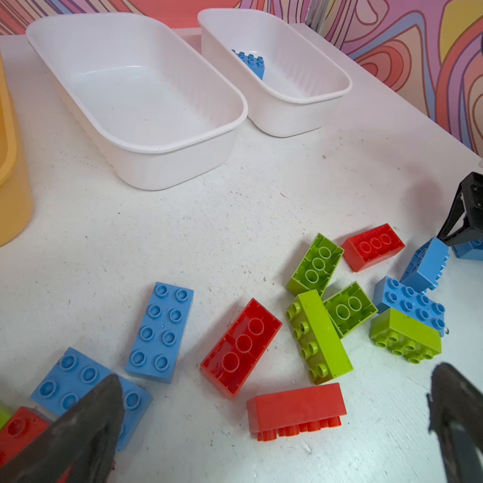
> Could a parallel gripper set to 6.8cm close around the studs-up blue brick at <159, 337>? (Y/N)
Y.
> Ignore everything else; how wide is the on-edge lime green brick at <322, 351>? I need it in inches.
About 1.3in.
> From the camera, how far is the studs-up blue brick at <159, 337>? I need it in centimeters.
About 19.8cm.
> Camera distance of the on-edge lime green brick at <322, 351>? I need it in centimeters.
About 20.8cm.
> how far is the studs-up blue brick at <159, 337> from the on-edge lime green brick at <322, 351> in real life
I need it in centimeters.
About 12.3cm.
